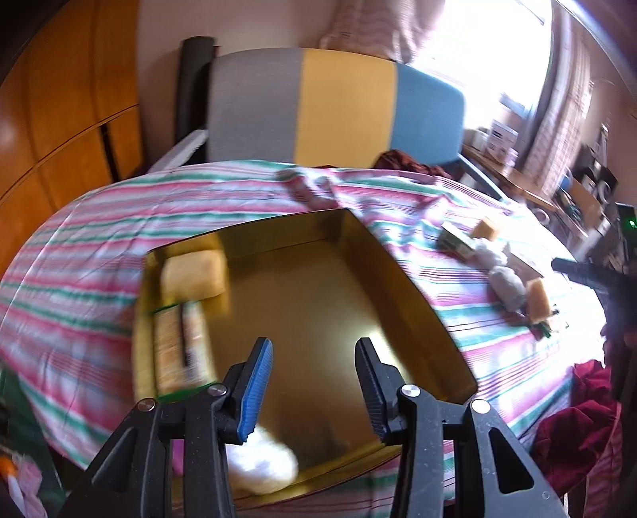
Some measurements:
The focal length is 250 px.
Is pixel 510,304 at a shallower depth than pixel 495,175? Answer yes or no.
yes
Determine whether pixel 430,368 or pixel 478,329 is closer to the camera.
pixel 430,368
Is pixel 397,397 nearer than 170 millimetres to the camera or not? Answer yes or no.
yes
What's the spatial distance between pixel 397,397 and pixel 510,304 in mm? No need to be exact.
about 347 millimetres
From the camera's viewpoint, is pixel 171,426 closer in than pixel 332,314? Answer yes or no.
yes
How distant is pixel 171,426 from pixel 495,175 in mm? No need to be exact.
about 1327 millimetres
